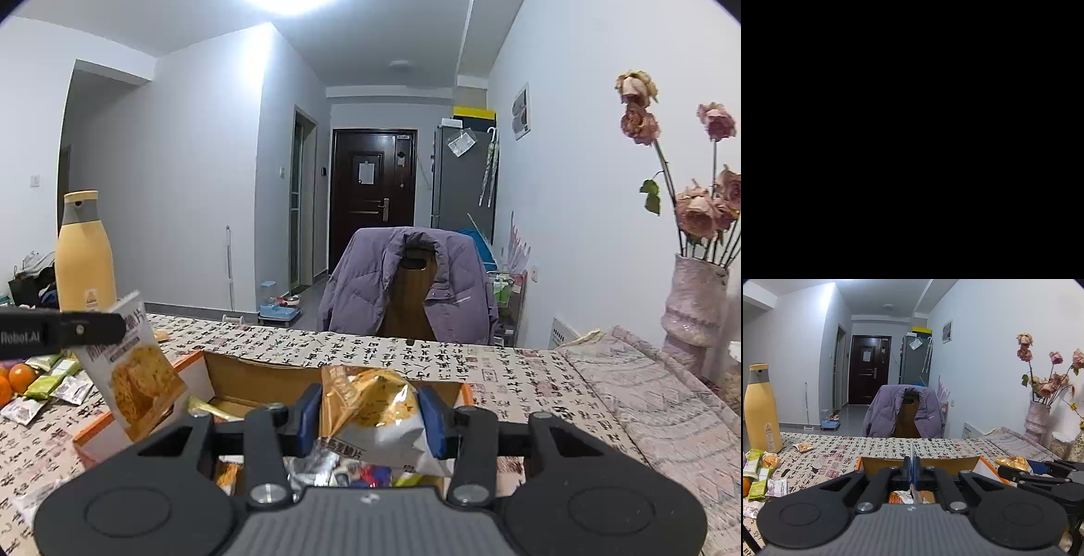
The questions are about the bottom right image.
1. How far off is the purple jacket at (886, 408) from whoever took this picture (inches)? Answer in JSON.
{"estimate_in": 45.7}
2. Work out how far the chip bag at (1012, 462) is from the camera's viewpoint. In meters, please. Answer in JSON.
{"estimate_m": 0.189}
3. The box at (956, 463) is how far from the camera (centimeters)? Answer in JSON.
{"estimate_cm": 40.6}
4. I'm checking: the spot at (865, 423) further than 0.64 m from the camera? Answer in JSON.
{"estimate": true}
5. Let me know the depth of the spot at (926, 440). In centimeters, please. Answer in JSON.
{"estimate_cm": 66.9}
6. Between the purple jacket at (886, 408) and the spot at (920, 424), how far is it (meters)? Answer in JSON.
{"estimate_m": 0.275}
